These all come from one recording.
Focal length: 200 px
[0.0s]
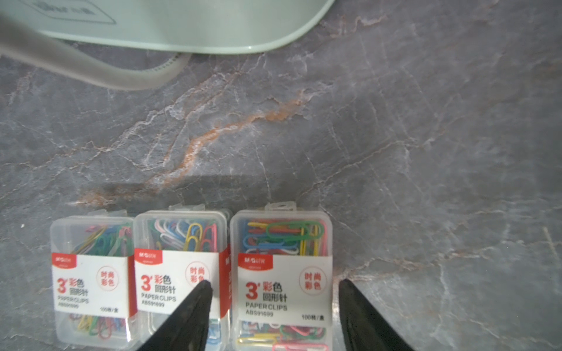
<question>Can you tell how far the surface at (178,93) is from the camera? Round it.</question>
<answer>about 12 cm</answer>
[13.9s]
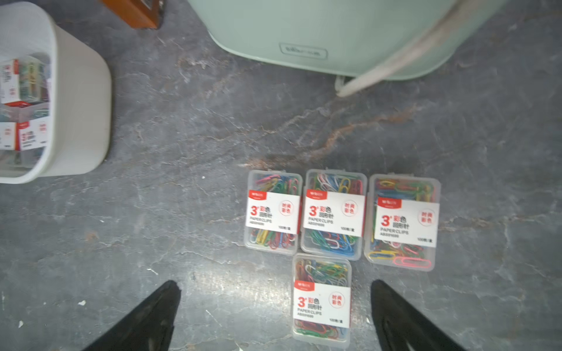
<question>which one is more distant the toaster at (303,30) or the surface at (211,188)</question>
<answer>the surface at (211,188)</answer>
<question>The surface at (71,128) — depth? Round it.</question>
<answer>about 19 cm</answer>
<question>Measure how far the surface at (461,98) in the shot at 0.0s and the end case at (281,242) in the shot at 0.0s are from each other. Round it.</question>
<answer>about 12 cm</answer>
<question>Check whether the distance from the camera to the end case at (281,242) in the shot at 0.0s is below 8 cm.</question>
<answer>no</answer>
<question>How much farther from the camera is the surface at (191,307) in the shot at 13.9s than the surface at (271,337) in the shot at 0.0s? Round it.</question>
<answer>12 cm</answer>
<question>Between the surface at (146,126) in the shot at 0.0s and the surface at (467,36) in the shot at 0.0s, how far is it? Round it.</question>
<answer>about 19 cm</answer>
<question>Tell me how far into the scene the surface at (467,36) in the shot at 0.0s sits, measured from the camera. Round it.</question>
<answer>about 10 cm</answer>
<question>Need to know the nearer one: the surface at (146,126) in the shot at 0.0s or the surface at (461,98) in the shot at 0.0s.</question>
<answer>the surface at (461,98) in the shot at 0.0s</answer>
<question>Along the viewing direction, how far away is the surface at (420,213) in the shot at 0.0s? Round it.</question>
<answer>about 11 cm</answer>
